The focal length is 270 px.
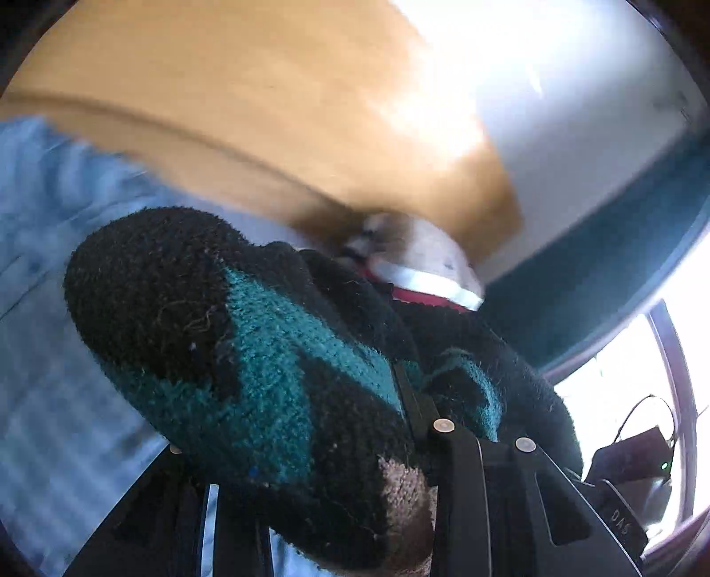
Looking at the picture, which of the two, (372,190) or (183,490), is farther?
(372,190)

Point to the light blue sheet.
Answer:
(53, 310)

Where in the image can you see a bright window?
(622, 377)

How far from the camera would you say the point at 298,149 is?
401 millimetres

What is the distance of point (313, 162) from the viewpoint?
0.432 metres

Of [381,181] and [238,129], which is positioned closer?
[238,129]

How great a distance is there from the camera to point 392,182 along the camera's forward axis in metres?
0.523

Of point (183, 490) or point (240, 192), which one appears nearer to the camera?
point (183, 490)

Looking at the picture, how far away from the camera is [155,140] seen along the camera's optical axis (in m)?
0.286

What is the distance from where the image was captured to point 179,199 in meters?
0.326

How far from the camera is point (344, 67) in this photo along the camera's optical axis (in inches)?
11.51

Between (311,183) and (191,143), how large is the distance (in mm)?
235

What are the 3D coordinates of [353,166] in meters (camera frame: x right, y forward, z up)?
(-0.002, 0.465, 0.247)

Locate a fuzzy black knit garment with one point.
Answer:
[266,354]

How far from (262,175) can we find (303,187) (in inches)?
3.23

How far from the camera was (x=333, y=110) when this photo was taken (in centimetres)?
35.4

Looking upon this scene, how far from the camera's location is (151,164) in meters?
0.303

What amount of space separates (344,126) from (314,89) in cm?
8.7

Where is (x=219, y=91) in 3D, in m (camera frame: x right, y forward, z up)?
(-0.192, 0.267, 0.296)

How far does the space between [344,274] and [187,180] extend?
0.399 metres
